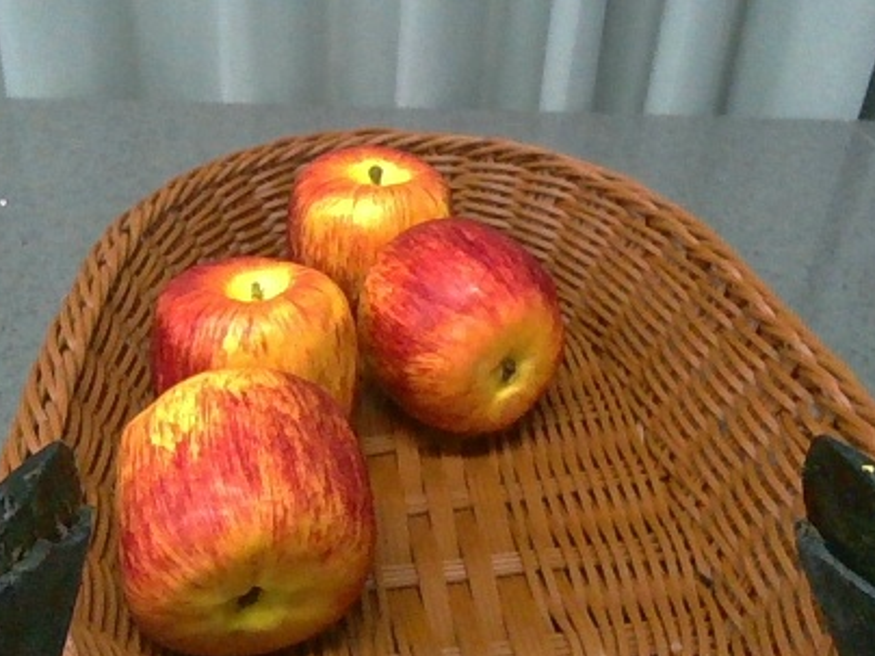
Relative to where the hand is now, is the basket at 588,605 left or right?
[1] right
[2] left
1
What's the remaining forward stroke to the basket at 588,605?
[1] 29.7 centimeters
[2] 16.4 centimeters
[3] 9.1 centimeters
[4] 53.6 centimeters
3
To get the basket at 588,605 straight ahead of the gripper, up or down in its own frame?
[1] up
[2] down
2
